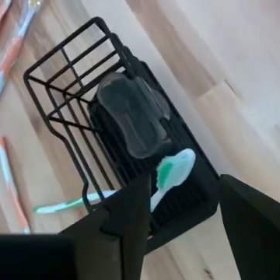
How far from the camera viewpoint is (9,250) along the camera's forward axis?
0.120 ft

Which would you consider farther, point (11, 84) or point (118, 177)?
point (11, 84)

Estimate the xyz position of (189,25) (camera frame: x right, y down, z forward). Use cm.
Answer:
(5.2, -11.9, 25.8)

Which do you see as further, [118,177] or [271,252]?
[118,177]

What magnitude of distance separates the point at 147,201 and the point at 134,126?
82mm

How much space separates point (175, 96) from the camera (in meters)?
0.26

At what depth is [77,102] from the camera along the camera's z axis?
0.974 feet

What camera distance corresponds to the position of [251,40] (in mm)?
234

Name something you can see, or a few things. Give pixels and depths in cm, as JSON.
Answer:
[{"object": "green-headed toothbrush", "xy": [173, 171], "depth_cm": 13.9}]

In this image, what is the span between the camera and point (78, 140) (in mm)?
294

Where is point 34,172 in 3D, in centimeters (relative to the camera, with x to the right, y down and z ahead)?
(-12.4, 3.8, 31.1)

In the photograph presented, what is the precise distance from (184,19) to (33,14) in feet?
0.65

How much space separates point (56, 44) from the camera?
31.5 cm

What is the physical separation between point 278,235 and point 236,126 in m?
0.19

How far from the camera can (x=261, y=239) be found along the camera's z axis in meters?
0.07

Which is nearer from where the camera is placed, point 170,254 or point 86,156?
point 170,254

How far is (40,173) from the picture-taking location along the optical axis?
30.8 cm

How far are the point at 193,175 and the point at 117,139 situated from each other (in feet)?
0.29
